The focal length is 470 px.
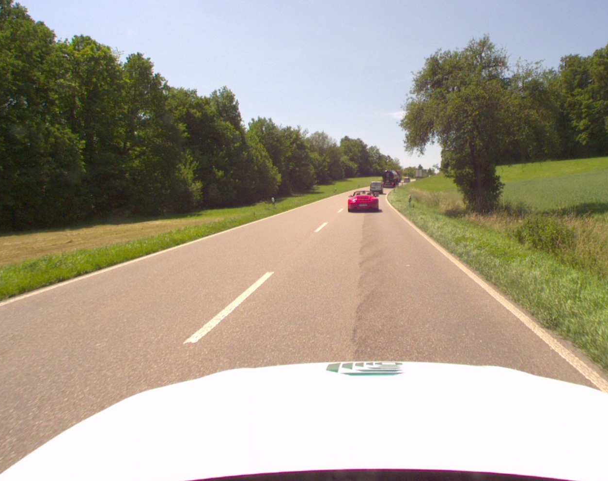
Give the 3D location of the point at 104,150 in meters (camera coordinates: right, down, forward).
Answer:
(-22.46, -10.39, 56.17)

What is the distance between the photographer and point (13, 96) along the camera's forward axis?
136 feet

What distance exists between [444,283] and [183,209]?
185ft

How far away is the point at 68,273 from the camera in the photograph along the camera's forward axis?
9.59 m

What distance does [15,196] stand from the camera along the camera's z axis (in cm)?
4514

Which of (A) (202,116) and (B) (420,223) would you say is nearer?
(B) (420,223)

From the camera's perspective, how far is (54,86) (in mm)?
46066

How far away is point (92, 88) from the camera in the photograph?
51.1m

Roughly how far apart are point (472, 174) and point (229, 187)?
49.2 m

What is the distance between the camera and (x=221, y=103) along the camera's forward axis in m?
79.9

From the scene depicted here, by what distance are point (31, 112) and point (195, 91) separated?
3718cm

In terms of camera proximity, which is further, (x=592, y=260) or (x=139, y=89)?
(x=139, y=89)

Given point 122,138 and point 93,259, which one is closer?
point 93,259

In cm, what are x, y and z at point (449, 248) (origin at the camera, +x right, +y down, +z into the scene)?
(340, 18, 1060)

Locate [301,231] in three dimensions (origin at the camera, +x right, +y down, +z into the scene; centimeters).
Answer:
(-1, -36, 1691)

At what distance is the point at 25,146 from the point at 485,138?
115ft

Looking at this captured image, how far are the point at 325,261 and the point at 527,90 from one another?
22.6 metres

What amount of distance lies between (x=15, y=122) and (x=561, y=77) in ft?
143

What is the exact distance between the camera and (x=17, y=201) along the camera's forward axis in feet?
134

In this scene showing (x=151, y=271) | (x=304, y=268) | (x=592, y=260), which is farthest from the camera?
(x=592, y=260)

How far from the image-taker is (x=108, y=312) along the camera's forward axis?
6.60 metres

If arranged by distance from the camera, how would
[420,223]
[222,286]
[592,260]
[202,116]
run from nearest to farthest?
[222,286] < [592,260] < [420,223] < [202,116]

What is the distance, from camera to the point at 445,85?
86.8ft
